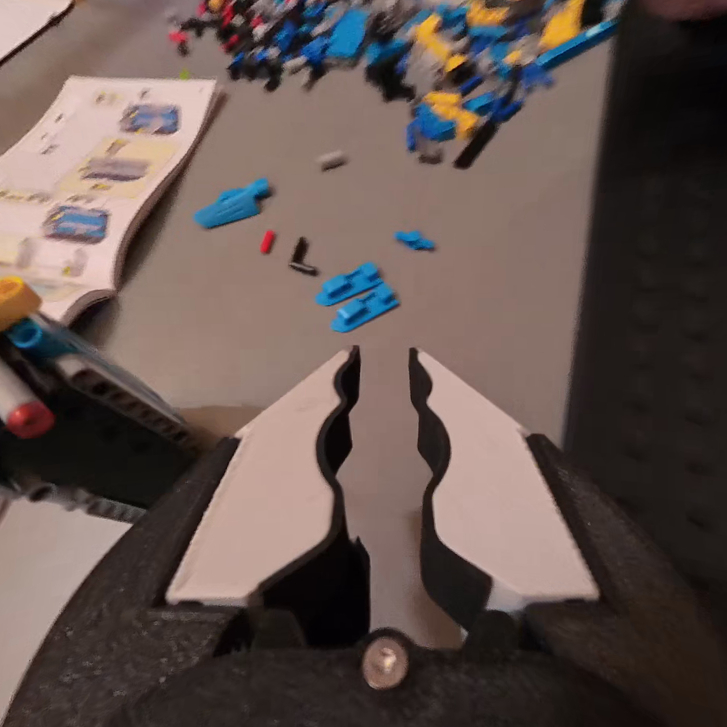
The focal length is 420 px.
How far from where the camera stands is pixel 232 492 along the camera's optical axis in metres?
0.080

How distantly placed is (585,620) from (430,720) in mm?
27

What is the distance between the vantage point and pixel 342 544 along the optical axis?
71 millimetres

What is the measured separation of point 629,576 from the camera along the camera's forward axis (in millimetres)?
61

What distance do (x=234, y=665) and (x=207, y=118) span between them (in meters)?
0.360

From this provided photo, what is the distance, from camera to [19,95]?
36.4cm

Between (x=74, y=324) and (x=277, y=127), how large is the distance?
0.190 m

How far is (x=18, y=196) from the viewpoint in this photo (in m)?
0.288

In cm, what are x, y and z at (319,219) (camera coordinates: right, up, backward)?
(-2.6, 8.9, -27.3)

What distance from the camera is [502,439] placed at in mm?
91

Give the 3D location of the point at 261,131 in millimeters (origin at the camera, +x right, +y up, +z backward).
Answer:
(-70, 162, -316)

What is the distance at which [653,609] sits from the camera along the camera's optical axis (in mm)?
56

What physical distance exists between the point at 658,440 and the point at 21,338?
22.5 centimetres

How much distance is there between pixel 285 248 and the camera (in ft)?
0.870

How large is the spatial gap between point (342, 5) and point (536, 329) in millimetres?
332

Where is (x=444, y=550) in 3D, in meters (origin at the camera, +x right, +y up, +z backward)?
(0.014, -0.032, -0.067)

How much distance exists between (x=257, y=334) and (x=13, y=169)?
21.8 cm

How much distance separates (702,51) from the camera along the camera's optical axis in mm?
276
